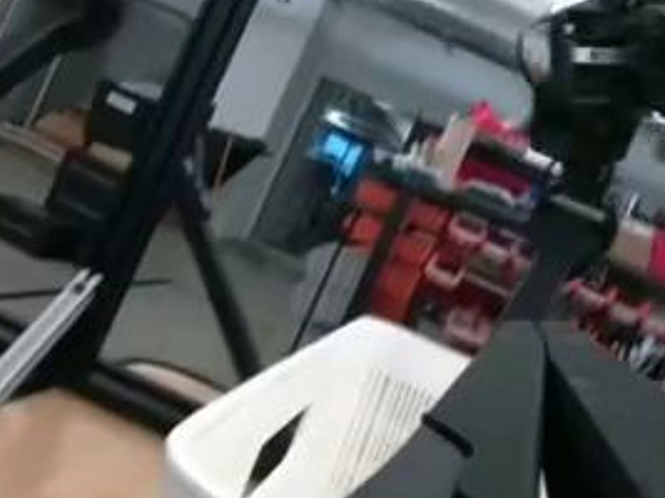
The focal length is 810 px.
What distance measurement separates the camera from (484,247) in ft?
7.74

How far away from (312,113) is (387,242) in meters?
2.27

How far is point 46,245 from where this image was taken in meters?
3.56

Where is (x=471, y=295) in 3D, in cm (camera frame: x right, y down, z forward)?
(42.2, 13.7, 238.6)

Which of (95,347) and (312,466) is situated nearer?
(312,466)

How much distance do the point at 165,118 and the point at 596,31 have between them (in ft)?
1.34

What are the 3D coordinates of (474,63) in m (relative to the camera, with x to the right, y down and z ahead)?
(0.797, -1.038, 4.403)

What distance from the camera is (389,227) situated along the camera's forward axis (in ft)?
8.00

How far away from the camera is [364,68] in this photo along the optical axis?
4540mm

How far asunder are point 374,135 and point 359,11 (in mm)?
742

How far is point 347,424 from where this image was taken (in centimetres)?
41.0

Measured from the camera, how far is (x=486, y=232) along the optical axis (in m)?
2.33

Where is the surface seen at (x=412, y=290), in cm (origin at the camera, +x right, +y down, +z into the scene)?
(24.8, 12.3, 244.3)

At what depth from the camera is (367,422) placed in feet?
1.36

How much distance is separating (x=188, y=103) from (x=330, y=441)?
427 mm

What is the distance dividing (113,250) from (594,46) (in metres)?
0.47

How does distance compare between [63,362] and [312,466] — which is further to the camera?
[63,362]

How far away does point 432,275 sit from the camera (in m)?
2.42

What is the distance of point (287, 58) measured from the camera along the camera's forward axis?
4.63 metres

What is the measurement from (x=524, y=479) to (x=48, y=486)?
22.67 inches

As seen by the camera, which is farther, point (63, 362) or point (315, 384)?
point (63, 362)
